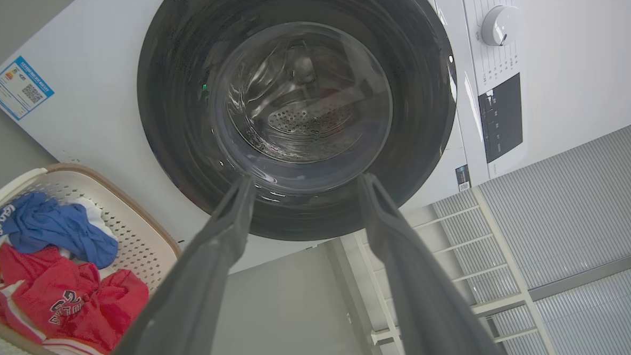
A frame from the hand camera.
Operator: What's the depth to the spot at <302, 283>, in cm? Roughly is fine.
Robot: 133
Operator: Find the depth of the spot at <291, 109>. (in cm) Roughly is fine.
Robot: 48
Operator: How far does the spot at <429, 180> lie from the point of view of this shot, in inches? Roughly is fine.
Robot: 21
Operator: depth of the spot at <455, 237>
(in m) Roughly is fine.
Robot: 2.24
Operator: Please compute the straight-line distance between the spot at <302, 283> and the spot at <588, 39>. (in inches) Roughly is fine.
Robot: 52
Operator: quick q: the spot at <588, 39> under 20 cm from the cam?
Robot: no
